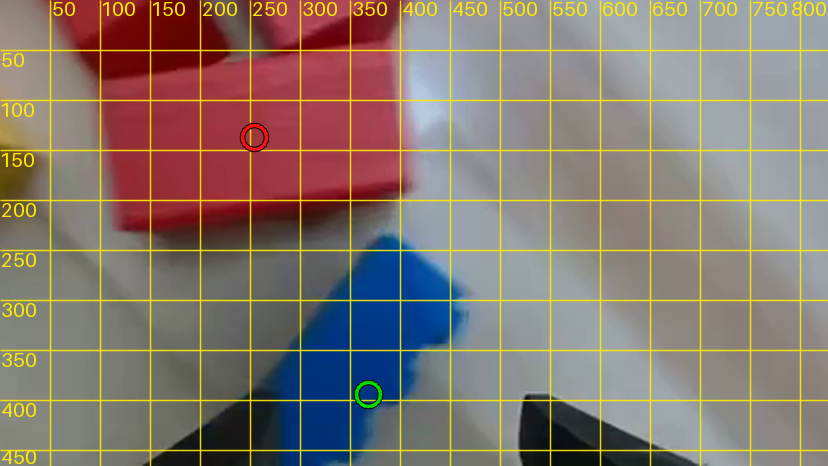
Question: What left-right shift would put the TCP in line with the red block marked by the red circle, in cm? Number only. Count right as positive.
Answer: -2.9

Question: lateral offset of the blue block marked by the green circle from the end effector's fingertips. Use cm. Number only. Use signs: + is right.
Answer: -0.6

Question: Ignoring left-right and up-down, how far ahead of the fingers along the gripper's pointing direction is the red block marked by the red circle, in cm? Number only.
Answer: 3.5

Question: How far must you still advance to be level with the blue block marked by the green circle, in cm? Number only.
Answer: 2.0

